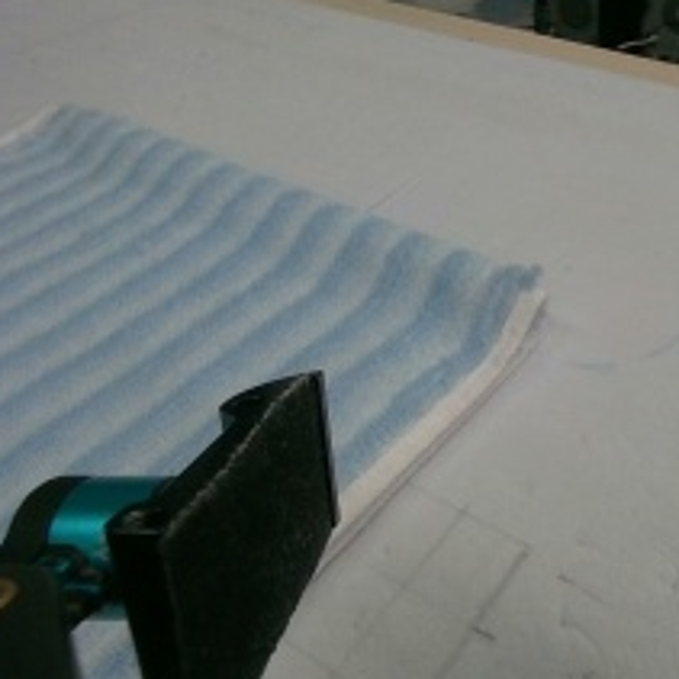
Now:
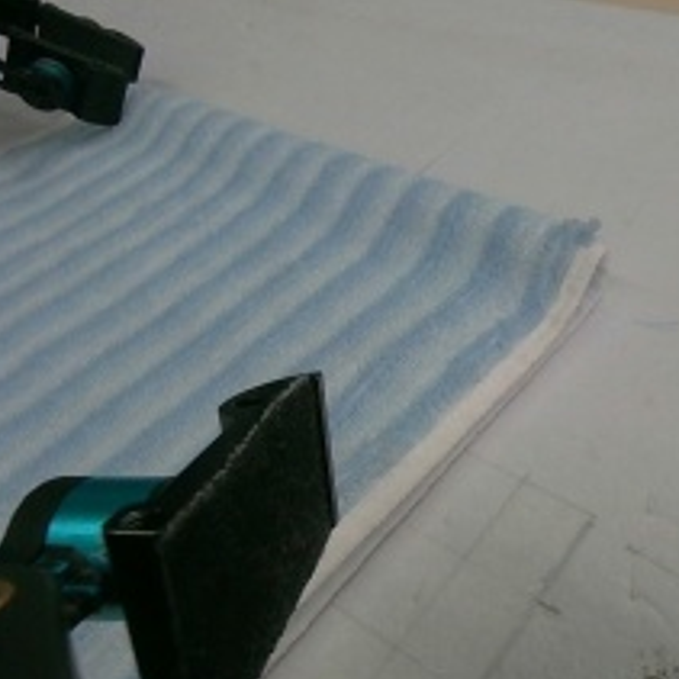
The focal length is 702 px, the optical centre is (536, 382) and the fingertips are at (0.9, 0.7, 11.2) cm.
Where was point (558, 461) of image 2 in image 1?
[496, 494]
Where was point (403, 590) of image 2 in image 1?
[343, 617]
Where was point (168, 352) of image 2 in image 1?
[111, 378]
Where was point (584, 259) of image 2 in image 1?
[525, 302]
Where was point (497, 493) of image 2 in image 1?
[437, 524]
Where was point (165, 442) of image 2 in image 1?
[106, 468]
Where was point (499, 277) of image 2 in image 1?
[445, 316]
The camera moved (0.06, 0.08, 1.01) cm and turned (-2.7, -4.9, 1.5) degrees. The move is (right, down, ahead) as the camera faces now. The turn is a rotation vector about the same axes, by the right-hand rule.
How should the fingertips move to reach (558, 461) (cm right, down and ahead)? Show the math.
In image 1: (496, 494)
Lens distortion: small
Corrected for the turn = (496, 494) rotated by (2.7, 4.9, -1.5) degrees = (559, 460)
Disparity in x = 559 - 558 = 1 px, too small to triangulate
Depth by eye ≈ 17.4 cm
Right of the camera = (x - centre x) · depth / focal length = (558 - 536) · 17.4 / 702 = 0.5 cm
Down from the camera = (y - centre y) · depth / focal length = (461 - 382) · 17.4 / 702 = 2.0 cm
Offset = (right, down, depth) - fingertips = (0.5, 2.0, 17.4) - (0.9, 0.7, 11.2) = (-0.4, 1.3, 6.2) cm
Between the fingers? no
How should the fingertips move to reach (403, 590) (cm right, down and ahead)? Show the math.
In image 1: (343, 617)
Lens distortion: small
Corrected for the turn = (343, 617) rotated by (2.7, 4.9, -1.5) degrees = (414, 581)
Disparity in x = 414 - 403 = 11 px
Pixels from centre = 414 - 536 = -122 px
Depth = (focal length · move right - pixels from centre · move ahead) / disparity = (702 · 0.06 - (-122) · 1.01) / 11 = (42.12 - (-123.22)) / 11 = 165.34 / 11 = 15.0 cm
Right of the camera = (x - centre x) · depth / focal length = (403 - 536) · 15.0 / 702 = -2.8 cm
Down from the camera = (y - centre y) · depth / focal length = (590 - 382) · 15.0 / 702 = 4.4 cm
Offset = (right, down, depth) - fingertips = (-2.8, 4.4, 15.0) - (0.9, 0.7, 11.2) = (-3.7, 3.7, 3.8) cm
Between the fingers? no
